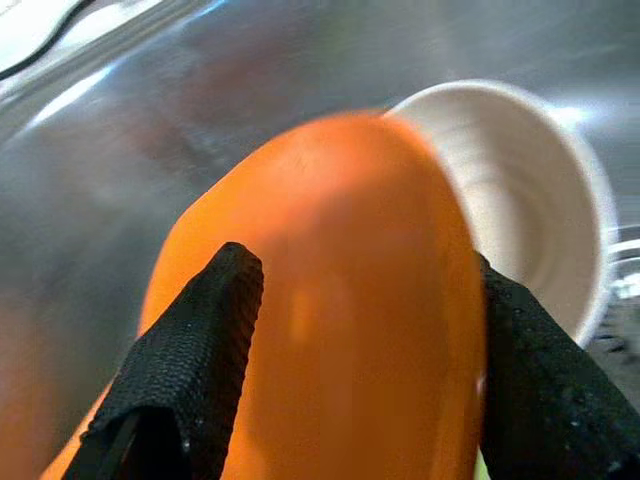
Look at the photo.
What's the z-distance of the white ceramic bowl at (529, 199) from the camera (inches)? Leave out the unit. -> 10.2
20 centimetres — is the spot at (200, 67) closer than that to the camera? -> no
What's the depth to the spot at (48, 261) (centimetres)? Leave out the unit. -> 27.4
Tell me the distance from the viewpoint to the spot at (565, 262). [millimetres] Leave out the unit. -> 238
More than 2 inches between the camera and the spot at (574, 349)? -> yes
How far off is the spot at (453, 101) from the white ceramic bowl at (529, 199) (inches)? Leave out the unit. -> 3.4
